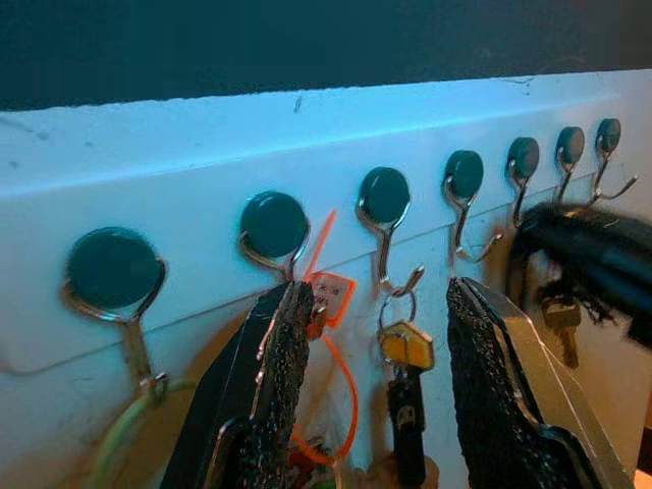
How far apart are pixel (75, 375) and pixel (392, 460) in real space, point to point?
=> approx. 10.1 cm
Between pixel (336, 237) and pixel (392, 460), what's closest to the camera?
=> pixel (336, 237)
Distance, pixel (336, 237) to pixel (119, 343)?
=> approx. 5.6 cm
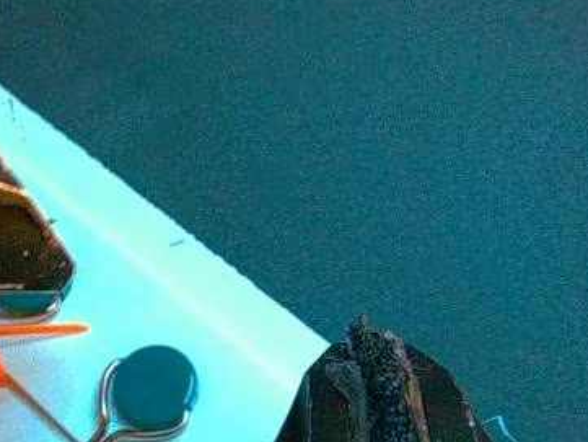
How far apart are pixel (375, 62) and pixel (354, 150) in real space, point to point?
=> approx. 4.0 cm
Distance, pixel (126, 48) to pixel (126, 343)?
=> approx. 11.5 cm
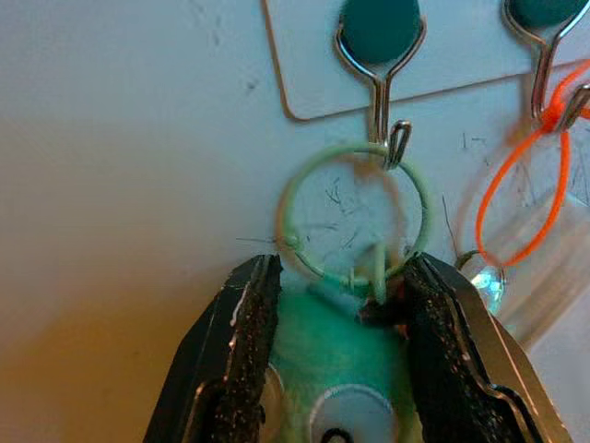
How far apart are pixel (402, 197) and pixel (63, 320) in real space, point to point?
=> approx. 10.1 cm
Distance, pixel (512, 241) to pixel (492, 181)?
=> approx. 2.0 cm
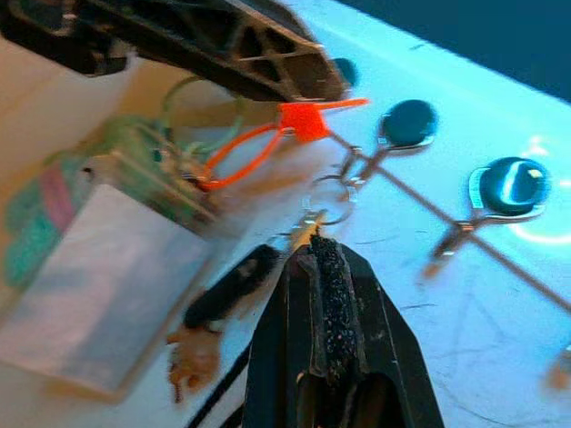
How far apart are pixel (308, 195) and pixel (404, 259) in real space, point to point?
=> approx. 4.4 cm
Distance, pixel (448, 293) to pixel (535, 149)?
=> approx. 5.6 cm
